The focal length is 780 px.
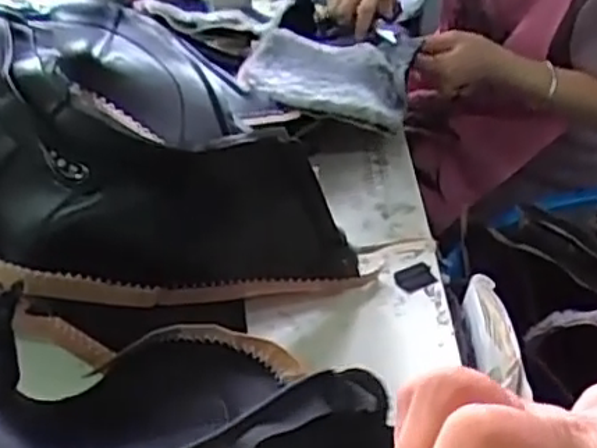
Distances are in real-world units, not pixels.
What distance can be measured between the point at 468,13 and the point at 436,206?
0.255 metres

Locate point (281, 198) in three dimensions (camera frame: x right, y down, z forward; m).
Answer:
(-0.010, -0.017, 0.530)

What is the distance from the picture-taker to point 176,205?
1.685 feet

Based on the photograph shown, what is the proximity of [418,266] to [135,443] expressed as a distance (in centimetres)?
27.5

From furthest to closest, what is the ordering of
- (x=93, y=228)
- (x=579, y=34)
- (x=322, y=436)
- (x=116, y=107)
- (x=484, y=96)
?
(x=484, y=96) → (x=579, y=34) → (x=116, y=107) → (x=93, y=228) → (x=322, y=436)

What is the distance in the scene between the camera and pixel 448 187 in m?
1.036

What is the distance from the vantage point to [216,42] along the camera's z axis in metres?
0.931

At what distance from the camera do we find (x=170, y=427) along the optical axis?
44.4 cm

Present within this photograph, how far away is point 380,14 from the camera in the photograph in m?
0.859

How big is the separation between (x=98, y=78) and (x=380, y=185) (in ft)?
0.904

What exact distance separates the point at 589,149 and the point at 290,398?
86.8cm

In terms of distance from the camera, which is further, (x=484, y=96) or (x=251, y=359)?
(x=484, y=96)

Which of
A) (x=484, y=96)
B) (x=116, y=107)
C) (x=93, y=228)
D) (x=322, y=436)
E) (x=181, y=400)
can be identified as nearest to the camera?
(x=322, y=436)

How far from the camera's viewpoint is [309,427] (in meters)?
0.237

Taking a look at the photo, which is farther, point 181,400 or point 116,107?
point 116,107

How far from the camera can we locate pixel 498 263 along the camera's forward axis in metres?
0.997

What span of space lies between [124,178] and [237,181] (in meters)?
0.068

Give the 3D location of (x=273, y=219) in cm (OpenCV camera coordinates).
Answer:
(-1.6, -0.3, 54.3)

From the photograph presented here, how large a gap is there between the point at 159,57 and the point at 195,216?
0.180 meters

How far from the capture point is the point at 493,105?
100.3 centimetres

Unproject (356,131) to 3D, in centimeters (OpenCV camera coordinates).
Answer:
(5.9, -9.1, 77.1)

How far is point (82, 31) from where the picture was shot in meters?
0.608

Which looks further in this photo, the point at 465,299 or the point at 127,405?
the point at 465,299
